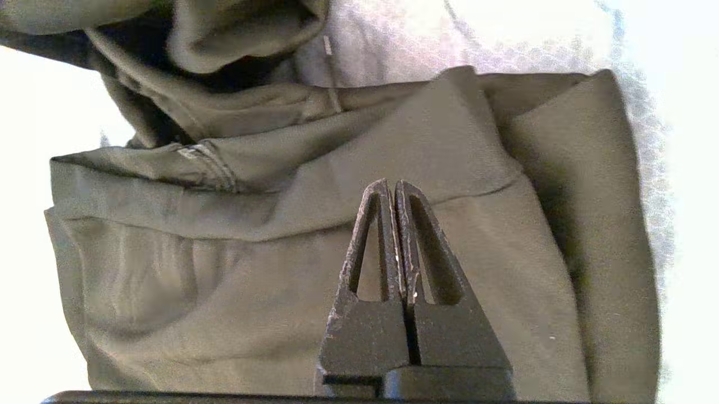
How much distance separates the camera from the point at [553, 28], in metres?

Depth: 0.199 metres.

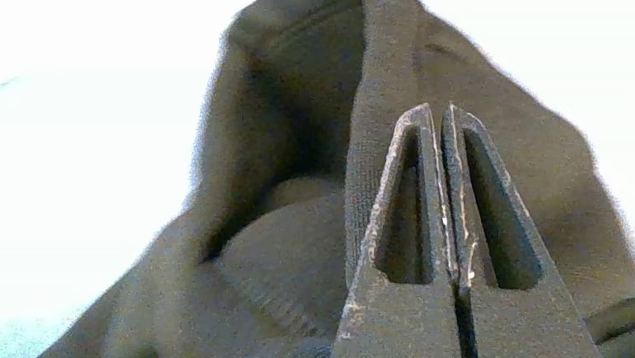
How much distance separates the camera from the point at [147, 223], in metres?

Depth: 0.290 metres.

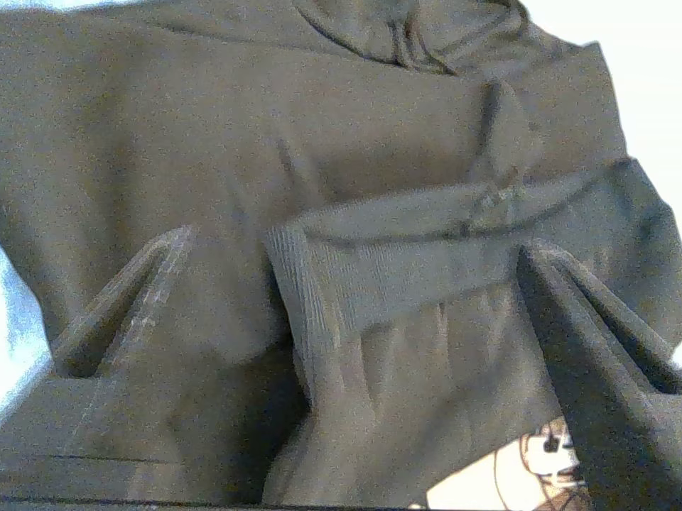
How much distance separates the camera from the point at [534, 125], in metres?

Depth: 0.404 metres.

